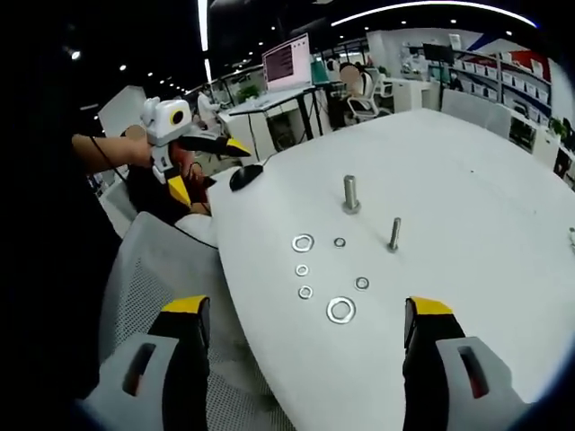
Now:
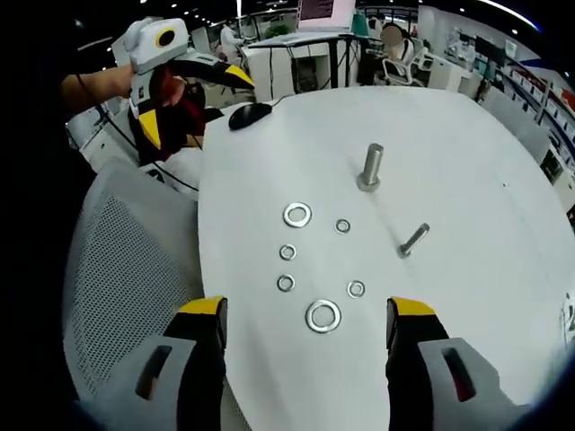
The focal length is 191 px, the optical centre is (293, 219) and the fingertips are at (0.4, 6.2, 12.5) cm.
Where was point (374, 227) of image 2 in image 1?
[364, 237]
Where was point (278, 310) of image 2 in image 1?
[303, 313]
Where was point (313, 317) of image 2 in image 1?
[332, 312]
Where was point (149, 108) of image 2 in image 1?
[174, 174]
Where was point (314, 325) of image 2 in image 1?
[335, 318]
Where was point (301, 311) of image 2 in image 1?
[322, 310]
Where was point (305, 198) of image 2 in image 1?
[305, 230]
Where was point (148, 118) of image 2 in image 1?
[176, 182]
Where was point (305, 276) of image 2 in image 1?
[319, 284]
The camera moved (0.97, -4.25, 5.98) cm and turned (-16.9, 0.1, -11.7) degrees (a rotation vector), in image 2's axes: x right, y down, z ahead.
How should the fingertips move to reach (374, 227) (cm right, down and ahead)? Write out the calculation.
In image 1: (364, 237)
Lens distortion: small
Without the rotation = (364, 237) rotated by (16.9, -0.1, 11.7) degrees = (365, 195)
Parallax in y = 195 - 227 = -32 px
Pixels from centre = 195 - 219 = -24 px
Depth = (focal length · move down - pixels from centre · move ahead) / parallax = (191 · (-4.25) - (-24) · 5.98) / (-32) = (-811.75 - (-143.52)) / (-32) = -668.23 / (-32) = 20.9 cm
Right of the camera ≈ 9.4 cm
Down from the camera ≈ 1.0 cm
Offset = (right, down, depth) - fingertips = (9.4, 1.0, 20.9) - (0.4, 6.2, 12.5) = (9.0, -5.2, 8.4) cm
If I closed now, would that point be between the fingertips? no
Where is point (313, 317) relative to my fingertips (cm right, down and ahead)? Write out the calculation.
In image 1: (332, 312)
Lens distortion: small
Without the rotation = (332, 312) rotated by (16.9, -0.1, 11.7) degrees = (316, 255)
Parallax in y = 255 - 317 = -62 px
Pixels from centre = 255 - 219 = 36 px
Depth = (focal length · move down - pixels from centre · move ahead) / parallax = (191 · (-4.25) - 36 · 5.98) / (-62) = (-811.75 - 215.28) / (-62) = -1027.03 / (-62) = 16.6 cm
Right of the camera ≈ 1.9 cm
Down from the camera ≈ 9.5 cm
Offset = (right, down, depth) - fingertips = (1.9, 9.5, 16.6) - (0.4, 6.2, 12.5) = (1.5, 3.3, 4.1) cm
If I closed now, would that point be between the fingertips? no
